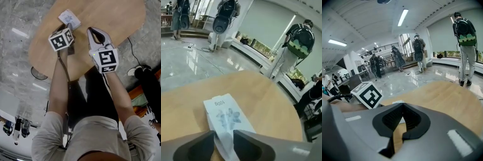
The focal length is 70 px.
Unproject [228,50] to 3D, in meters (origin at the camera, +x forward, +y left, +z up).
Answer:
(2.363, 0.427, 1.072)

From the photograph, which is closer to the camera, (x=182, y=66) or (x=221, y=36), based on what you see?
(x=182, y=66)

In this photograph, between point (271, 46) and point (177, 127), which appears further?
point (271, 46)

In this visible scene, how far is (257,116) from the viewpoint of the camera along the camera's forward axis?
17.8 centimetres

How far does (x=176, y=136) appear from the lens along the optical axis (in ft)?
0.17

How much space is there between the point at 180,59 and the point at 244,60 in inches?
72.81

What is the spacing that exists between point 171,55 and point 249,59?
2.40 meters

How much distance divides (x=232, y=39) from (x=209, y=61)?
5.841 ft

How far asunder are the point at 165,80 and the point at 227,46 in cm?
233.1

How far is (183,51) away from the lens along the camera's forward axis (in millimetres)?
1030

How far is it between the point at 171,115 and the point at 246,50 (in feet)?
9.91

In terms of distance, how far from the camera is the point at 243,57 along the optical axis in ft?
8.17

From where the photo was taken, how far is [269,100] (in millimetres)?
278

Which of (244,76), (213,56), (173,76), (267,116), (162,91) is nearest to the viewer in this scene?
(267,116)

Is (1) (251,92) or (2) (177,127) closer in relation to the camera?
(2) (177,127)

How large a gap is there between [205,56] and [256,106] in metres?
1.42

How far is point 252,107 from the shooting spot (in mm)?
197

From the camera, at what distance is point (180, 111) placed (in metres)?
0.08

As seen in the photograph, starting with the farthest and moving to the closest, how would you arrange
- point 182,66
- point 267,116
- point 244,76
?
point 182,66 → point 244,76 → point 267,116

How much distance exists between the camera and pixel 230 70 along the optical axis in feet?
4.29

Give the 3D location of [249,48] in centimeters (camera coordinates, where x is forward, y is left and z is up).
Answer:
(273.5, -33.8, 123.7)

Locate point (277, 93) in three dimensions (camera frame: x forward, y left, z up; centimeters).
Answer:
(38.5, -20.6, -6.6)

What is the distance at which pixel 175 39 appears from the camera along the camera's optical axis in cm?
133.7
